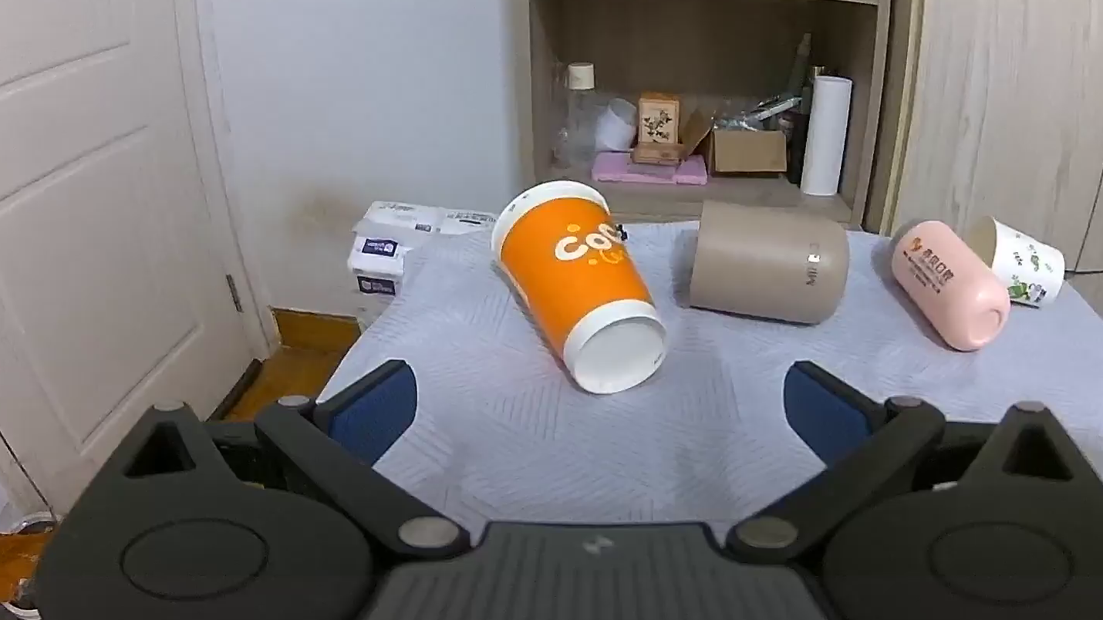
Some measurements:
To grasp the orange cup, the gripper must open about 71 mm.
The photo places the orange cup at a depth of 319 mm.
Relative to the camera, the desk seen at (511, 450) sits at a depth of 278 mm.
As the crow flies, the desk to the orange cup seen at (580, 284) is 99 mm.
